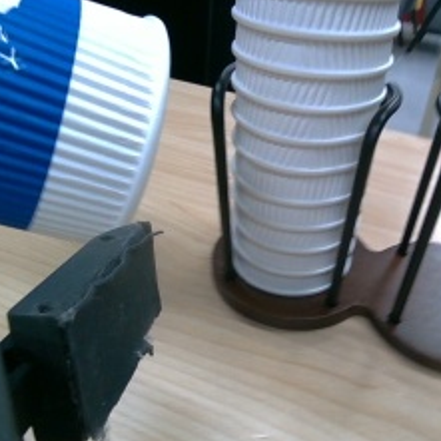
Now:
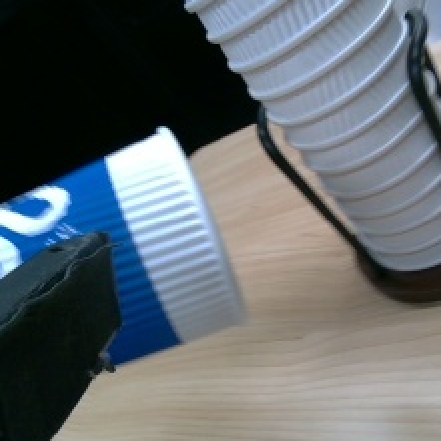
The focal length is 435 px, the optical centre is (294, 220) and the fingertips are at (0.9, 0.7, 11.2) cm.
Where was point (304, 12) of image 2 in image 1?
[331, 18]
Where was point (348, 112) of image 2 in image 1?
[304, 123]
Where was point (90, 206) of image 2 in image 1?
[39, 29]
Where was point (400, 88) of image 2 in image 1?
[354, 134]
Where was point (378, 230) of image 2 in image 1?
[252, 235]
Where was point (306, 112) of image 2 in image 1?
[271, 97]
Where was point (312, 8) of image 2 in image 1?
[339, 20]
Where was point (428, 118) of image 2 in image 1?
[358, 172]
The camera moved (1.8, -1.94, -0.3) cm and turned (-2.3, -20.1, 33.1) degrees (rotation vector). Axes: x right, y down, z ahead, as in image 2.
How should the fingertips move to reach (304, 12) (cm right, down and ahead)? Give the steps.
In image 1: (331, 18)
Lens distortion: small
Without the rotation = (331, 18) rotated by (2.3, 20.1, -33.1) degrees = (353, -43)
Disparity in y = -43 − 12 = -55 px
Pixels from centre = -43 − 220 = -263 px
Depth = (focal length × move down − pixels from centre × move ahead) / disparity = (435 × (-1.94) − (-263) × (-0.3)) / (-55) = (-843.9 − 78.9) / (-55) = -922.8 / (-55) = 16.8 cm
Right of the camera = (x − centre x) × depth / focal length = (304 − 294) × 16.8 / 435 = 0.4 cm
Down from the camera = (y − centre y) × depth / focal length = (12 − 220) × 16.8 / 435 = -8.0 cm
Offset = (right, down, depth) − fingertips = (0.4, -8.0, 16.8) − (0.9, 0.7, 11.2) = (-0.5, -8.7, 5.6) cm
Would the fingertips close on that exact spot? no
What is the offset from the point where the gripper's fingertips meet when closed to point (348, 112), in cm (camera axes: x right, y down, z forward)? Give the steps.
In image 1: (304, 123)
Lens distortion: small
Without the rotation = (304, 123) rotated by (2.3, 20.1, -33.1) degrees = (391, 66)
Disparity in y = 66 − 112 = -46 px
Pixels from centre = 66 − 220 = -154 px
Depth = (focal length × move down − pixels from centre × move ahead) / disparity = (435 × (-1.94) − (-154) × (-0.3)) / (-46) = (-843.9 − 46.2) / (-46) = -890.1 / (-46) = 19.4 cm
Right of the camera = (x − centre x) × depth / focal length = (348 − 294) × 19.4 / 435 = 2.4 cm
Down from the camera = (y − centre y) × depth / focal length = (112 − 220) × 19.4 / 435 = -4.8 cm
Offset = (right, down, depth) − fingertips = (2.4, -4.8, 19.4) − (0.9, 0.7, 11.2) = (1.5, -5.5, 8.2) cm
Would the fingertips close on that exact spot? no
